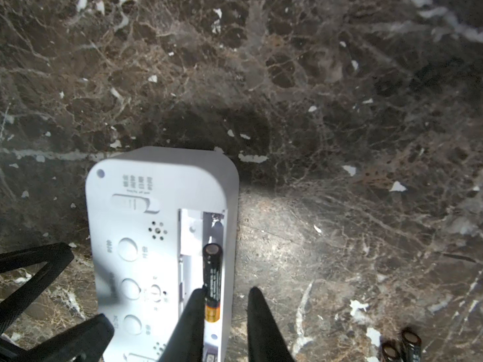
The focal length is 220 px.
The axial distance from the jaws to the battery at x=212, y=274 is 14 millimeters.
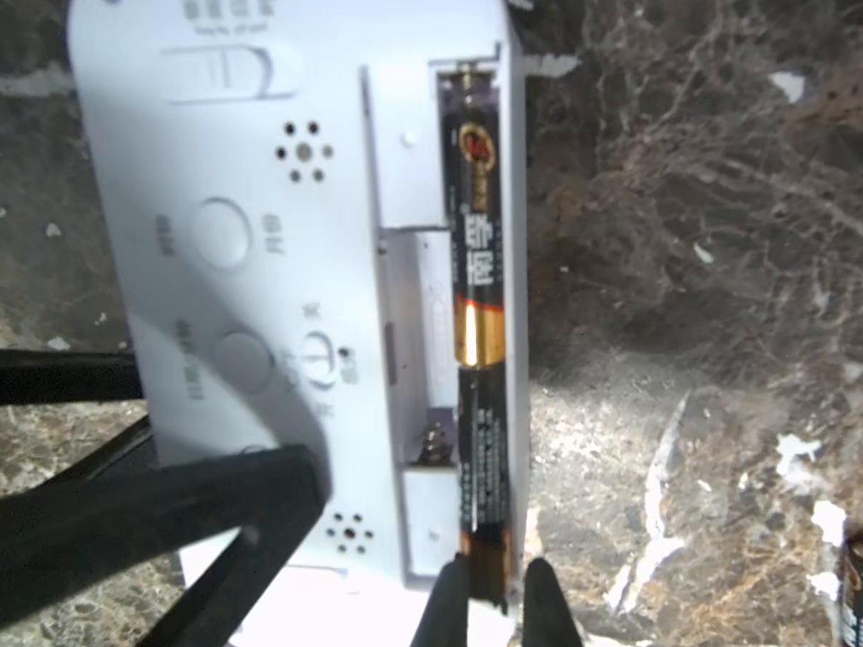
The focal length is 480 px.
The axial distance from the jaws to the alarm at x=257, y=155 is 21 millimeters.
